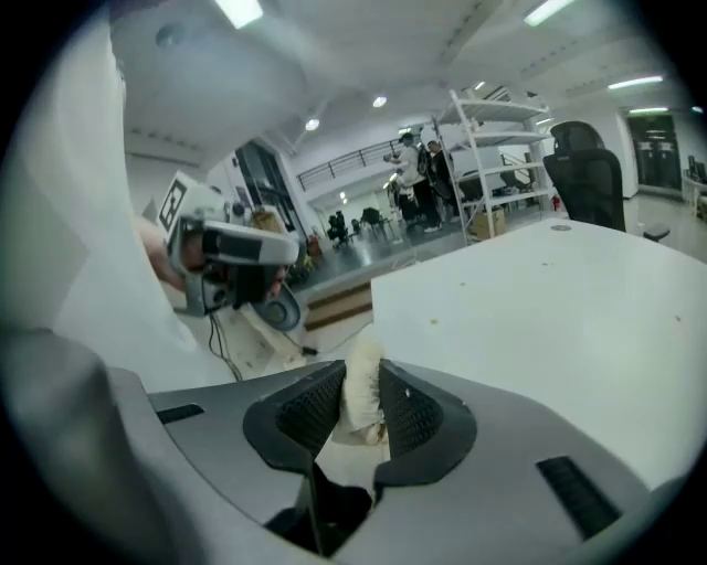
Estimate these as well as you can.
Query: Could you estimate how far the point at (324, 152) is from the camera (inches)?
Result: The point at (324, 152) sits about 218.7 in away.
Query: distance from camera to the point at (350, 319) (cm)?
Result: 183.9 cm from the camera.
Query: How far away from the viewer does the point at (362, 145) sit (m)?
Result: Close to 5.577 m.
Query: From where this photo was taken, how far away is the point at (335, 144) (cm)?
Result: Looks like 544.7 cm.
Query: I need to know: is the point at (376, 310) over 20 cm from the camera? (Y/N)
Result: Y.
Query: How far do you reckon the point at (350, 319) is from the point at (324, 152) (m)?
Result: Straight line: 6.758 m.
